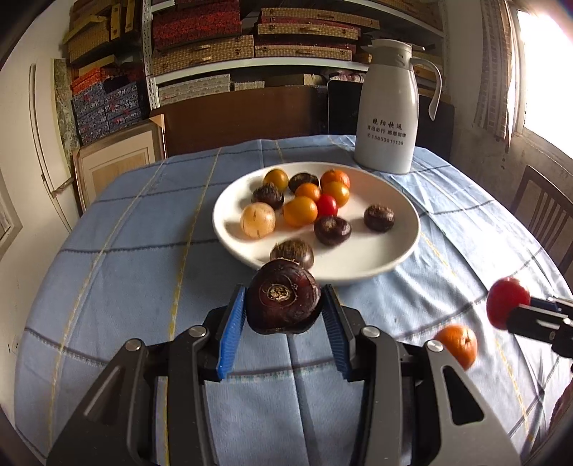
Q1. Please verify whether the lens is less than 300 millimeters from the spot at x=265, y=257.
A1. yes

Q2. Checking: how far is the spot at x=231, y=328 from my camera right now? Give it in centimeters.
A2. 8.6

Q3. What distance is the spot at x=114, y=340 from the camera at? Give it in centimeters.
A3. 15.5

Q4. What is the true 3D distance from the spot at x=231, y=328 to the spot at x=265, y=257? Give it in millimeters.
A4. 146

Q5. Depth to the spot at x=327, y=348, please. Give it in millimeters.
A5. 160

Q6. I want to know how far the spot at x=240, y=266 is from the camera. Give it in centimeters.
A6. 23.3

